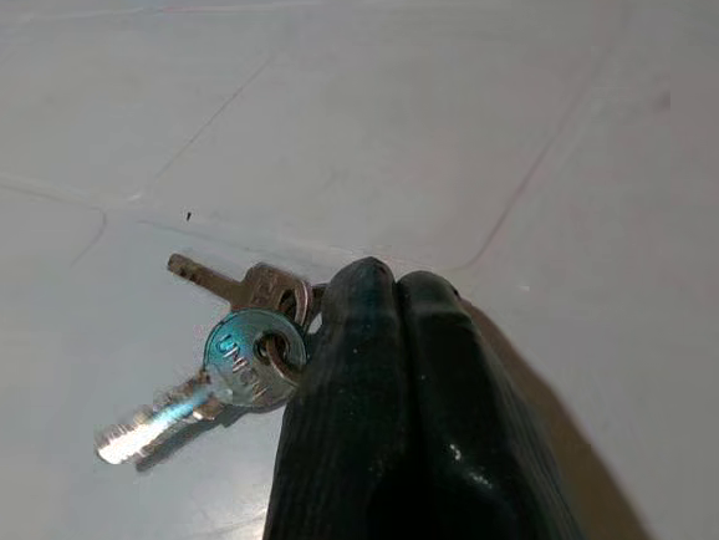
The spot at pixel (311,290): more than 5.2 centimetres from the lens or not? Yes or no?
Yes
